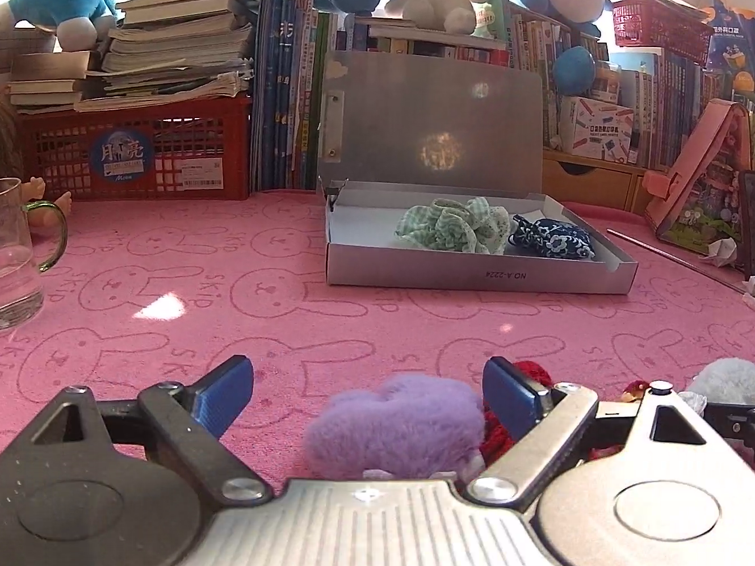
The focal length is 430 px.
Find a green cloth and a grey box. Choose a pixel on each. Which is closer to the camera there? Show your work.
Green cloth: at (475, 225), depth ≈ 38.8 cm
Grey box: at (412, 130), depth ≈ 54.8 cm
Compare the depths: 38.8 < 54.8
Closer to the camera: green cloth
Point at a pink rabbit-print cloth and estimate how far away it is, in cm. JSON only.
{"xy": [157, 289], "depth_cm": 31.1}
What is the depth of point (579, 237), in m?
0.401
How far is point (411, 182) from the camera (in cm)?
55.6
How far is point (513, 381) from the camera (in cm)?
11.4
